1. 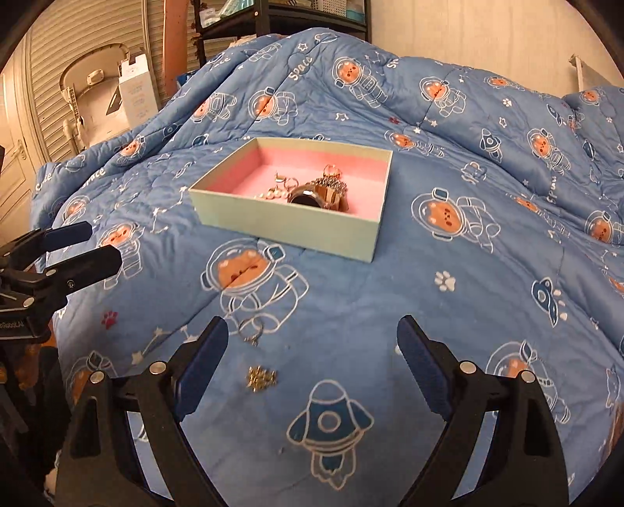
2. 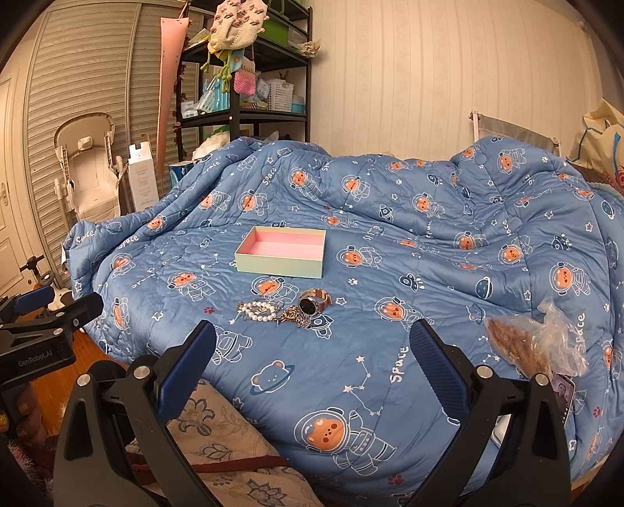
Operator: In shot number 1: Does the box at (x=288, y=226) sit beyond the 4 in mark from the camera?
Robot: yep
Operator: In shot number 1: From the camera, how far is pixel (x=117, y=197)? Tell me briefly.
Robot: About 12.7 in from the camera.
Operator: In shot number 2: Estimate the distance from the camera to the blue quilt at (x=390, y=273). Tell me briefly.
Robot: 21.3 in or so.
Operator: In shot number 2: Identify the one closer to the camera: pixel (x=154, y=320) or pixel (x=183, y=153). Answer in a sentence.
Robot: Pixel (x=154, y=320) is closer to the camera.
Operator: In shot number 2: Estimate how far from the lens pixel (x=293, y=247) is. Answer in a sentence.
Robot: The depth is 25.4 in.
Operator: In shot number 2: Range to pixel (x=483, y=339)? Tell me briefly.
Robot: Looks like 13.4 in.
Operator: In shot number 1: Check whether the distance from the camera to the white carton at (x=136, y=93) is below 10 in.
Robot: nope
